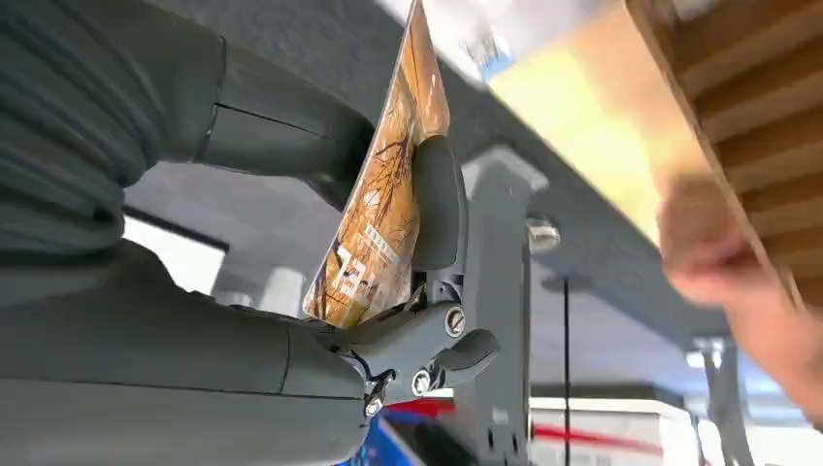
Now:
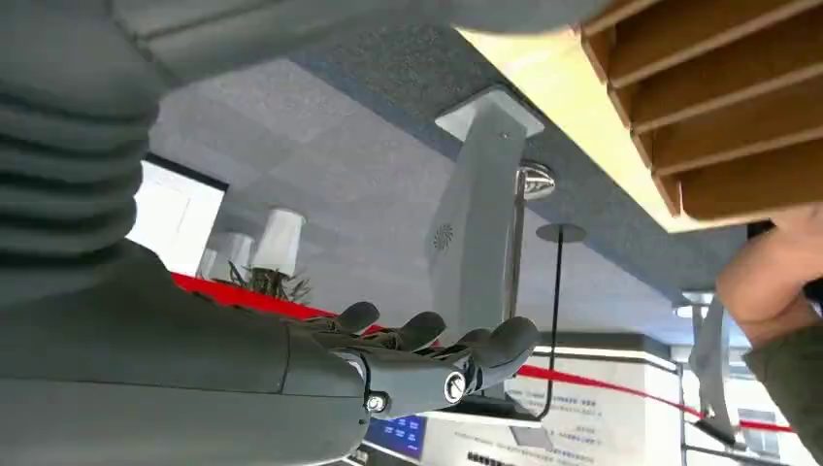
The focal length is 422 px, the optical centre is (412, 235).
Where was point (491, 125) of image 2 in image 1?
[495, 181]
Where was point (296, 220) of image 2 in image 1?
[297, 278]
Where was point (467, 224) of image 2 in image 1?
[479, 282]
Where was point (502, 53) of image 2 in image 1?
[555, 130]
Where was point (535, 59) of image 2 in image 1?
[589, 135]
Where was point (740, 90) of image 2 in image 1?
out of view
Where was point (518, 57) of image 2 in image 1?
[572, 133]
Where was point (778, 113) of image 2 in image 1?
out of view
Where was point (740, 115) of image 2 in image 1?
out of view
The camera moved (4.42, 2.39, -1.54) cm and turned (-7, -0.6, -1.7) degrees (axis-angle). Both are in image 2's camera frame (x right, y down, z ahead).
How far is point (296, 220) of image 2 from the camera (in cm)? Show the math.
Same point in image 1: (297, 278)
Lens distortion: small
Without the rotation = (297, 278) rotated by (7, 0.6, 1.7) degrees = (302, 223)
Disparity in x = 302 - 296 = 6 px, too small to triangulate
Estimated depth ~ 288.4 cm
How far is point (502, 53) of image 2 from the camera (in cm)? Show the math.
Same point in image 1: (555, 130)
Lens distortion: small
Without the rotation = (555, 130) rotated by (7, 0.6, 1.7) degrees = (570, 77)
Disparity in x = 570 - 502 = 68 px
Pixels from centre = 570 - 412 = 158 px
Depth = (focal length * move right - pixels from centre * move ahead) / disparity = (422 * 4.42 - 158 * (-1.54)) / 68 = (1865.24 - (-243.32)) / 68 = 2108.56 / 68 = 31.0 cm
